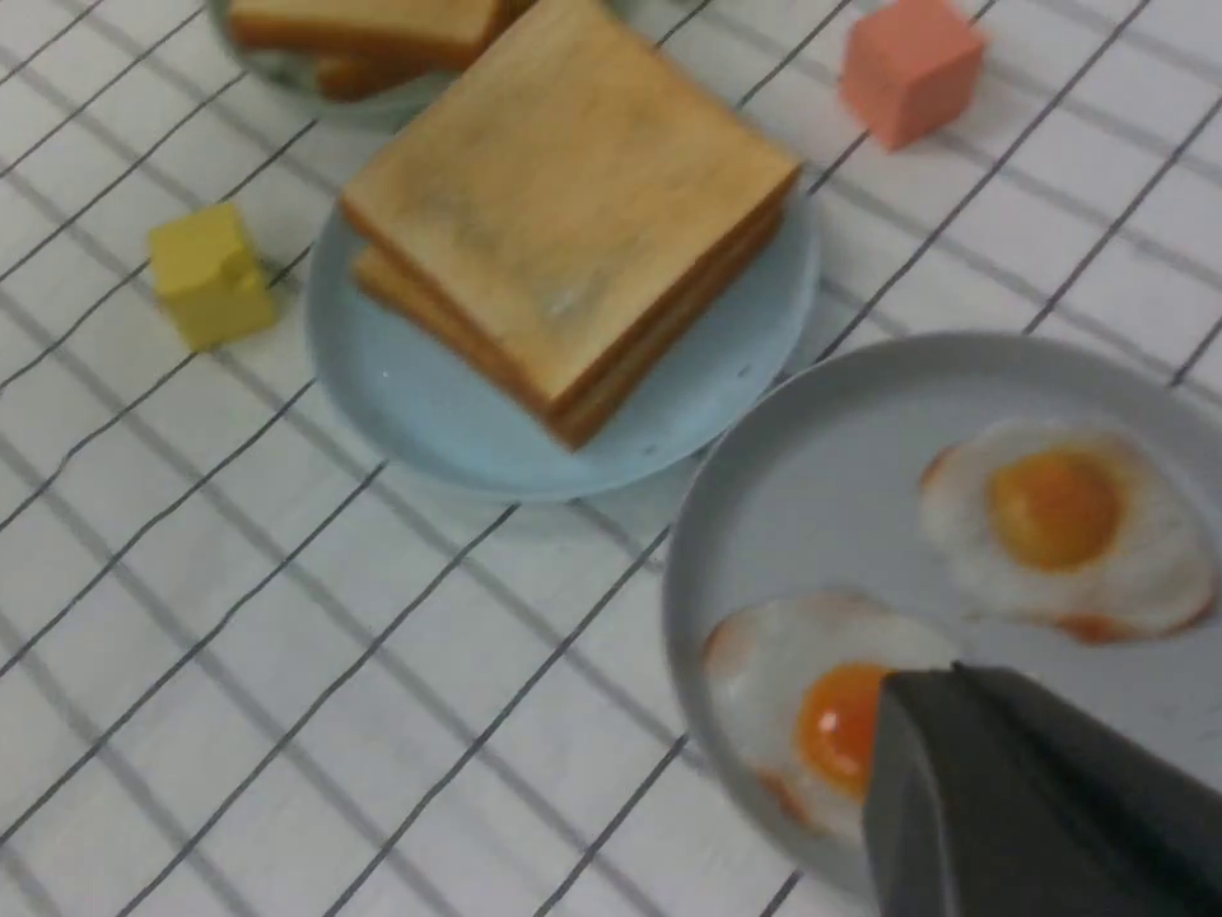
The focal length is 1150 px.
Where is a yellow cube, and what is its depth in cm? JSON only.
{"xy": [213, 294], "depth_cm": 42.8}
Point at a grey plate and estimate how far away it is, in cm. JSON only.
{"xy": [796, 524], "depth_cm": 37.9}
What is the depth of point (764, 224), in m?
0.412
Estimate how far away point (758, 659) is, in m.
0.354
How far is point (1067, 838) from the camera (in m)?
0.084
